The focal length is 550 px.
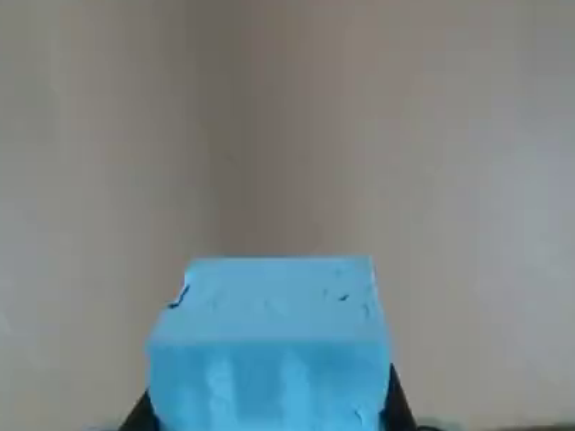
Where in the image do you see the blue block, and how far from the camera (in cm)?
[267, 363], 13.1 cm

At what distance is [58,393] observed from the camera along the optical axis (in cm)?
51.1

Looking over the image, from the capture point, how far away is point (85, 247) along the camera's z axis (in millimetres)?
479

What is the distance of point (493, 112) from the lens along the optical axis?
460mm

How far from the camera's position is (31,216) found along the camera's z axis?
0.471 meters

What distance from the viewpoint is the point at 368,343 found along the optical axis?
12.9 cm

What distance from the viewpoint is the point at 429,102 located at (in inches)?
17.96

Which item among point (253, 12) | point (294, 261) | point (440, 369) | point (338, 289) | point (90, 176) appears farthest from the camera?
point (440, 369)

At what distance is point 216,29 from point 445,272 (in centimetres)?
28.9

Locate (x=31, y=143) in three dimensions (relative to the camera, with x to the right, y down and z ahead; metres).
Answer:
(-0.209, -0.059, 0.456)

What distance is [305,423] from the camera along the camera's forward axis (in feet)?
0.432

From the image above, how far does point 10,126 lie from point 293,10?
0.248 meters

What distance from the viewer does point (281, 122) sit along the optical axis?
1.500 feet

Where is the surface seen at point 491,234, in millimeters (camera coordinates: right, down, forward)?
(184, 17, 487)

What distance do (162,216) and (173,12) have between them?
16.8cm

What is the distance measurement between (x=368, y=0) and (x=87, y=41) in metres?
0.228

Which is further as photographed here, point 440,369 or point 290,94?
point 440,369

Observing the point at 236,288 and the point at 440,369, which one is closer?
the point at 236,288
